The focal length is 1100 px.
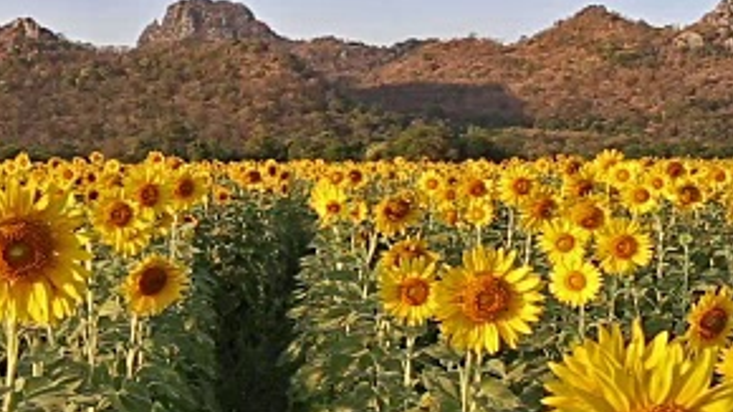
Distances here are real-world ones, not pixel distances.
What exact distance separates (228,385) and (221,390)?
201mm

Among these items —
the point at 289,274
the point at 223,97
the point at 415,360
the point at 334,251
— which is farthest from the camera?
the point at 223,97

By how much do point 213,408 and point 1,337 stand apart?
211cm

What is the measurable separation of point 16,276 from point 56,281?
16 cm

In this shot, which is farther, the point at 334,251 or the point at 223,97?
the point at 223,97

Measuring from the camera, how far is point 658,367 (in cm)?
251

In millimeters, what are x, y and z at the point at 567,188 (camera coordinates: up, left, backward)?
(175, -1939, -11091)

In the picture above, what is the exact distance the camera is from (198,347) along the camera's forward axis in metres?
8.42

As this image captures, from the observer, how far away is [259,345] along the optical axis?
464 inches

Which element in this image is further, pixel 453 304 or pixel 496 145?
pixel 496 145

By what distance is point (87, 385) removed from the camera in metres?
4.88

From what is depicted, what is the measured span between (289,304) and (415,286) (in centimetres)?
728

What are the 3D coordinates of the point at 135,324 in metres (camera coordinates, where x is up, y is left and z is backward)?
(-0.67, 1.30, -6.06)

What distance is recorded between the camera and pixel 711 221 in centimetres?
1582

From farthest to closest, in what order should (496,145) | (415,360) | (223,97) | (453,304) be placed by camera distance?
(223,97)
(496,145)
(415,360)
(453,304)

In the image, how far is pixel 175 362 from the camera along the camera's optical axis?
7.36 metres

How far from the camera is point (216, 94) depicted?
73.3 metres

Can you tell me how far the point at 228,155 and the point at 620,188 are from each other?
29.9 metres

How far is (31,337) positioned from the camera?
6252 millimetres

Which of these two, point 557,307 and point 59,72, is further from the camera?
point 59,72

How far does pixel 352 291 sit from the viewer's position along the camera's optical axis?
8.56 m

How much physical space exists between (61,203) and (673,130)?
75.5 metres

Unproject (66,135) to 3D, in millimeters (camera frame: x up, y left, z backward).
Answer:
(4222, 17854, -63819)
